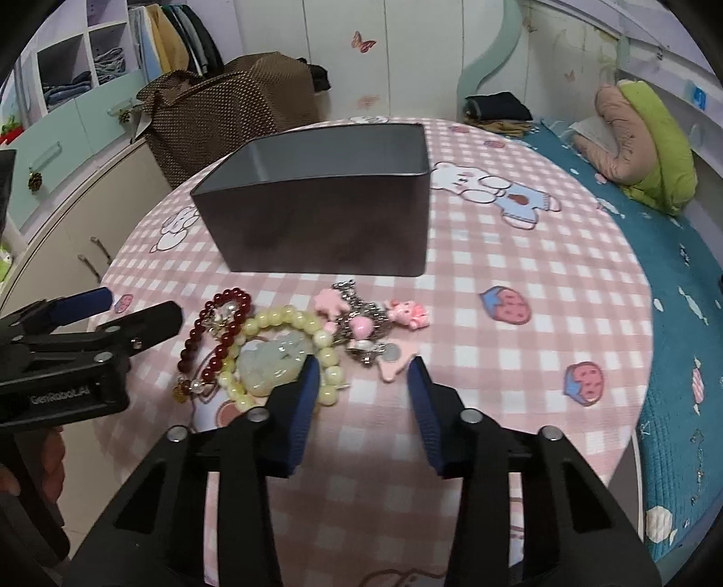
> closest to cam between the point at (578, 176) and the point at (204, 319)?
The point at (204, 319)
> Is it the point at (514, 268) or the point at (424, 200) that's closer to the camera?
The point at (424, 200)
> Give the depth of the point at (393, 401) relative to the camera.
12.2 cm
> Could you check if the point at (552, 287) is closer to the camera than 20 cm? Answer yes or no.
Yes
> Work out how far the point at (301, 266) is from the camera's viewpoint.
17.7 cm
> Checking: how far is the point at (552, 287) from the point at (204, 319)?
22.8 cm
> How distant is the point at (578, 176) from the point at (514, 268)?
110.9 cm
